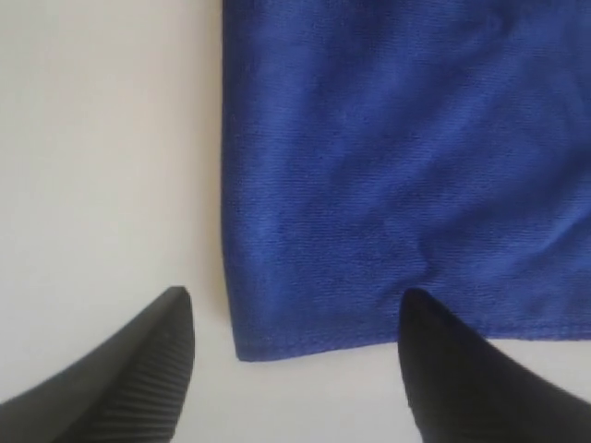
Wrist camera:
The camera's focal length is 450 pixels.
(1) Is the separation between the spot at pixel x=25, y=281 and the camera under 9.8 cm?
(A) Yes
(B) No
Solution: (B)
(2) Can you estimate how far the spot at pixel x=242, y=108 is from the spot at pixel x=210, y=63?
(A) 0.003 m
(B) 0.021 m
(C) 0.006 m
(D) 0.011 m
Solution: (B)
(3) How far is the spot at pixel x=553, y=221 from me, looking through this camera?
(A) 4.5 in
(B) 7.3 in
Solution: (B)
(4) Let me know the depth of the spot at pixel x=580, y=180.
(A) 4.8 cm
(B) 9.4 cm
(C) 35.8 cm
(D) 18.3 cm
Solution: (D)
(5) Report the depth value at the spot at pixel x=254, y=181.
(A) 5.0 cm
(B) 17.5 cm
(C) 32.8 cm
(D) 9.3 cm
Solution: (B)
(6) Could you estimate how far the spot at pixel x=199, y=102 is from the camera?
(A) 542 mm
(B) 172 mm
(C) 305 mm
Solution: (B)
